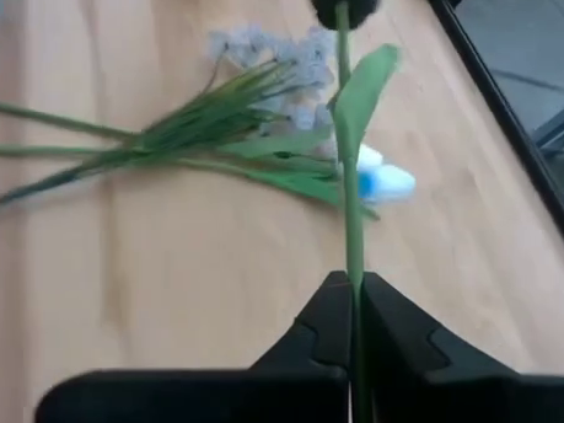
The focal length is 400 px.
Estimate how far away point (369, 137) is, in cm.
41.3
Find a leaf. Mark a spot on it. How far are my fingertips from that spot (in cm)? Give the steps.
Where the fingertips would meet: pixel (358, 285), depth ≈ 10.9 cm
Leaf: pixel (300, 142), depth ≈ 32.6 cm
Forward = object depth − fingertip depth = 32.6 − 10.9 = 21.7 cm
Right of the fingertips ≈ -2.7 cm
Down from the fingertips ≈ -8.0 cm
Distance = √(forward² + right² + down²) = √(21.7² + (-2.7)² + (-8.0)²) = 23.3 cm
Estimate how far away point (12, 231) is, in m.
0.23
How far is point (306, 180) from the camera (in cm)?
32.8
